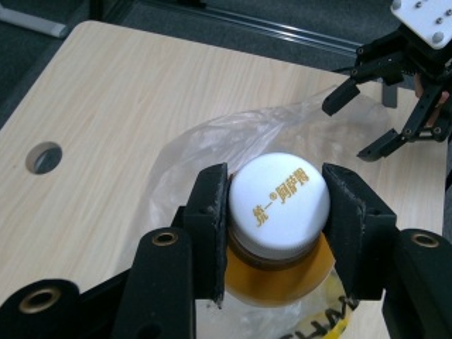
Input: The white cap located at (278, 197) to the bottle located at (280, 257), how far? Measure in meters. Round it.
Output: 0.02 meters
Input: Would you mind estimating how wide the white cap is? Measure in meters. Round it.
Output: 0.03 meters
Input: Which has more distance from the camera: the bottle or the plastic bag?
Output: the plastic bag
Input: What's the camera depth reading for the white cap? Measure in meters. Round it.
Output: 0.09 meters
